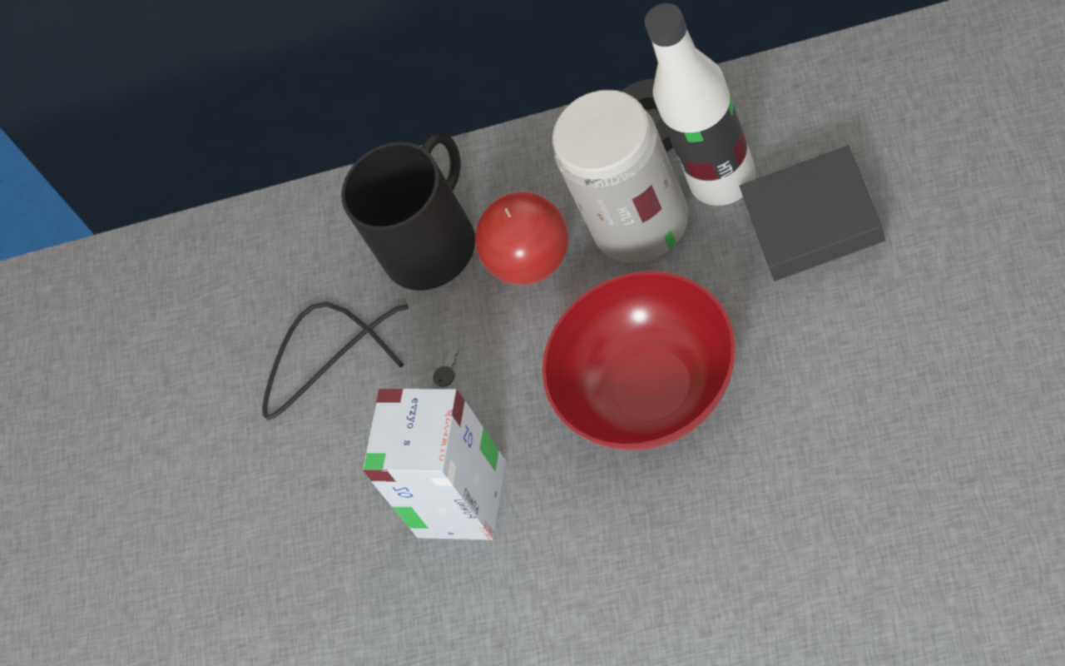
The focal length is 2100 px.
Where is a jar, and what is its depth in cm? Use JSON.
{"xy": [620, 176], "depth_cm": 171.5}
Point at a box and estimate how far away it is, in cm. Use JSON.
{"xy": [435, 463], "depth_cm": 163.0}
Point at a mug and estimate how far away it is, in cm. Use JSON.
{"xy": [398, 196], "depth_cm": 189.5}
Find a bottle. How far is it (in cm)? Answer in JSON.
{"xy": [697, 111], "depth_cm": 171.5}
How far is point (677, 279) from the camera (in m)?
1.75
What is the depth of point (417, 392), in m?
1.67
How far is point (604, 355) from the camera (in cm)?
178.2
